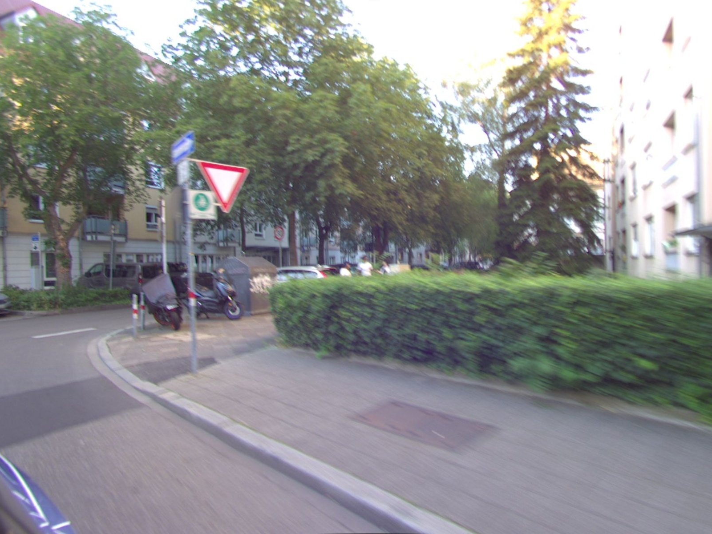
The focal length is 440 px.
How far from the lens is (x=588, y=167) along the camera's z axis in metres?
22.5

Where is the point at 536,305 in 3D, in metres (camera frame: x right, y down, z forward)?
(1.90, 0.39, 4.59)

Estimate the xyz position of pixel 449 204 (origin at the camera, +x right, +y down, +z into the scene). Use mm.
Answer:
(5074, -3293, 23672)

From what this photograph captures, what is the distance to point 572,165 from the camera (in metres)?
21.2

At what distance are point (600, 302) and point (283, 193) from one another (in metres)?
14.0

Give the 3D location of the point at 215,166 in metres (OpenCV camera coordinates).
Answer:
(-2.14, -1.50, 6.92)

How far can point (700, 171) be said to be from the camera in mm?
10473

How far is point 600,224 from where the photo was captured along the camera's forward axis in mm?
20678

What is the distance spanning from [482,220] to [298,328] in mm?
18696

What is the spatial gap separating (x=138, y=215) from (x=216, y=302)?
1975cm

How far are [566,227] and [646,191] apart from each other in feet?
13.0

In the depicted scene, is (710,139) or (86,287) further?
(86,287)

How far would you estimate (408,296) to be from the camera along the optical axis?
5.74 m

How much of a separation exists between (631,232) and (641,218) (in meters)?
3.19

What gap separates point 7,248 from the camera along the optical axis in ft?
74.1

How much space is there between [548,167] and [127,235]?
24.7 metres

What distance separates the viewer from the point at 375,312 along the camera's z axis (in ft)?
20.5

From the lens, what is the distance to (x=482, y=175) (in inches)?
898

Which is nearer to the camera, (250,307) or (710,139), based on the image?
(710,139)

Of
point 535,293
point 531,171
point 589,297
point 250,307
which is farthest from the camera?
point 531,171

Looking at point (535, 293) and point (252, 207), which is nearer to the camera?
point (535, 293)

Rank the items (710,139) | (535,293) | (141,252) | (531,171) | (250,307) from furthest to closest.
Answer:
1. (141,252)
2. (531,171)
3. (250,307)
4. (710,139)
5. (535,293)

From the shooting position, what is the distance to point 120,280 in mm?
22063
